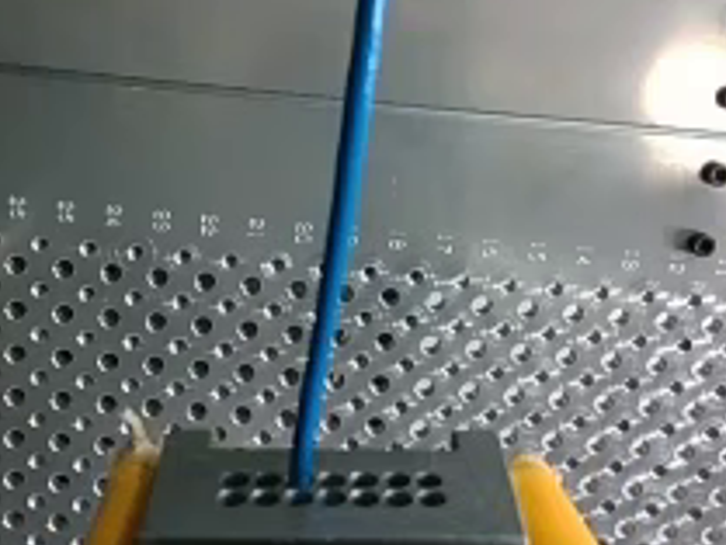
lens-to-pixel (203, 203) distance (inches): 17.2
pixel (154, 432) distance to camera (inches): 18.2
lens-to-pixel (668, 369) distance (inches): 18.3
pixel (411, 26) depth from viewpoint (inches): 16.7
